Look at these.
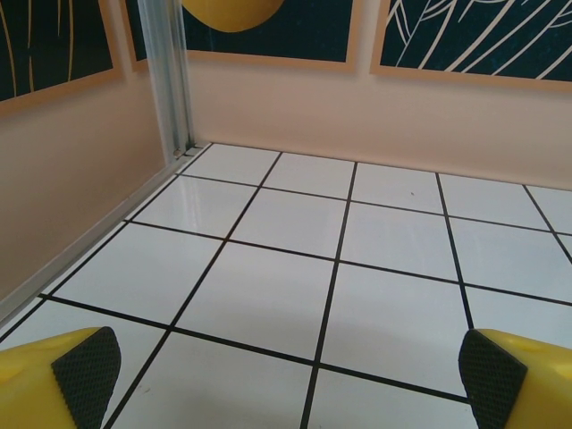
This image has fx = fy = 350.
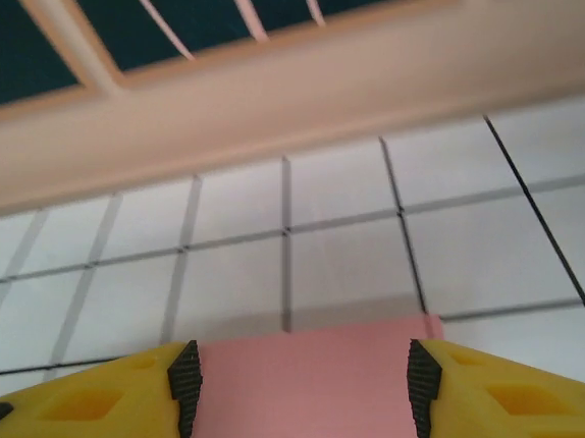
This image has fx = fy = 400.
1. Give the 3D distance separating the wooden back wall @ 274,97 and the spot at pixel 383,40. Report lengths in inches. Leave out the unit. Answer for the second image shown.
4.6
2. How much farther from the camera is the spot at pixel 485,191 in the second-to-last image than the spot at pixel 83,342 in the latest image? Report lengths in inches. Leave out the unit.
2.6
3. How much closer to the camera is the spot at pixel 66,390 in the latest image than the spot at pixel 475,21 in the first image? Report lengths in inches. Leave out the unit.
12.3
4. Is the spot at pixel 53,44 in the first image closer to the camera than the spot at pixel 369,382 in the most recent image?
No
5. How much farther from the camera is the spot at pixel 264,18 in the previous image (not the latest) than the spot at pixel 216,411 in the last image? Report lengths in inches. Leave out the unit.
7.9
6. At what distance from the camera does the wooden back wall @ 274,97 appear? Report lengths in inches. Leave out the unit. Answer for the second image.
16.0
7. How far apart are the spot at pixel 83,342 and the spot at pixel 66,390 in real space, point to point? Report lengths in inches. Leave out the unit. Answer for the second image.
12.3
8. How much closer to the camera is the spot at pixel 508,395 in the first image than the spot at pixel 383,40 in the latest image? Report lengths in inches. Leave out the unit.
11.4
